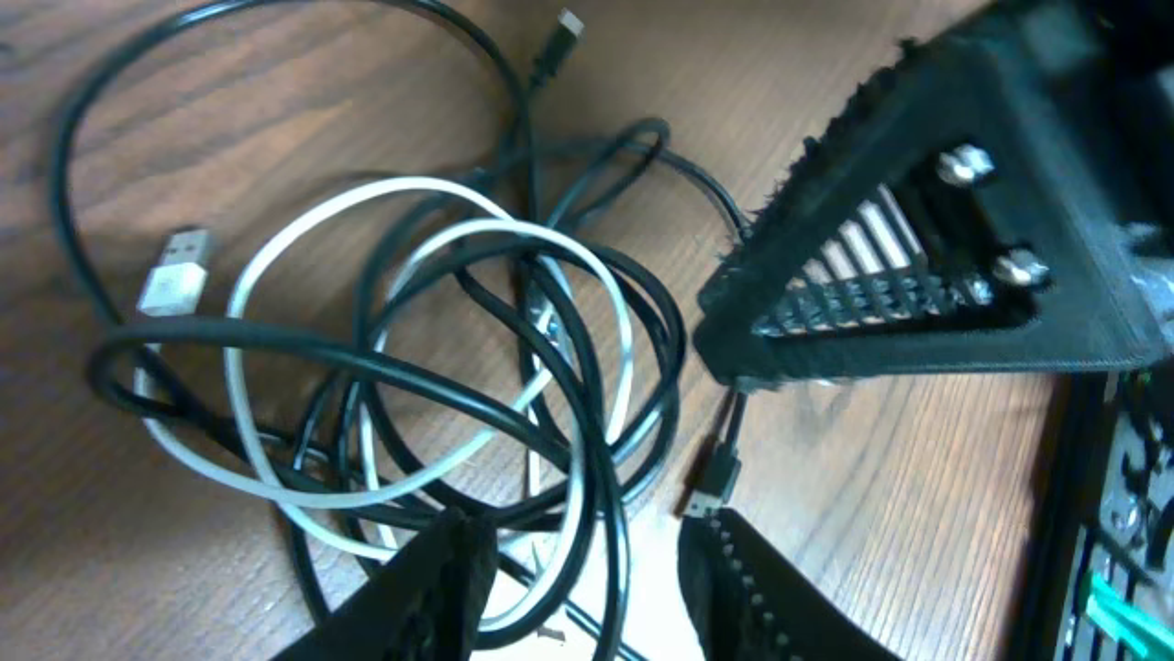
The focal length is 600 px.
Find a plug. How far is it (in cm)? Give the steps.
Location: (169, 300)
Edges: (156, 265), (205, 281)
Apparent span = sqrt((205 - 156)^2 + (281 - 265)^2) = 52 px
True span: about 1.4 cm
Distance = focal length * true span / apparent span = 600 * 1.4 / 52 = 16.2 cm
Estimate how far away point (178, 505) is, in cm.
16.3
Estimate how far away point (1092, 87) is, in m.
0.091
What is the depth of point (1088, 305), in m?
0.096
